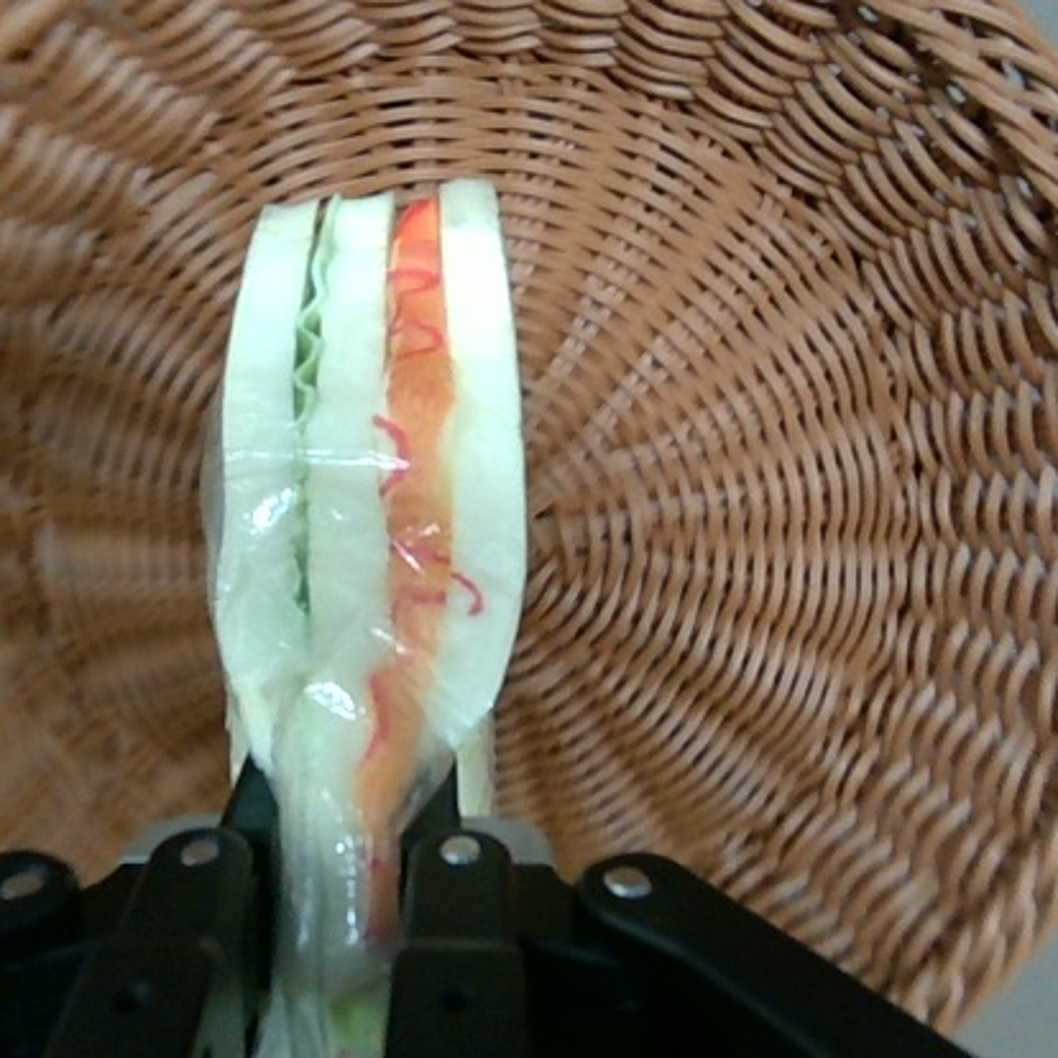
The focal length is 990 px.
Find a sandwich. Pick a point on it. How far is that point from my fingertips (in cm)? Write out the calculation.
Where the fingertips would meet: pixel (360, 775), depth ≈ 16.3 cm
Sandwich: pixel (366, 573), depth ≈ 15.2 cm
Forward = object depth − fingertip depth = 15.2 − 16.3 = -1.1 cm
Right of the fingertips ≈ 0.2 cm
Down from the fingertips ≈ -3.5 cm
Total distance = √(forward² + right² + down²) = √((-1.1)² + 0.2² + (-3.5)²) = 3.7 cm
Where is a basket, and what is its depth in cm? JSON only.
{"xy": [836, 474], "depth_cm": 23.2}
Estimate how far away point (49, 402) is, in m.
0.24
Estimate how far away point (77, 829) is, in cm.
24.3
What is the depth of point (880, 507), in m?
0.23
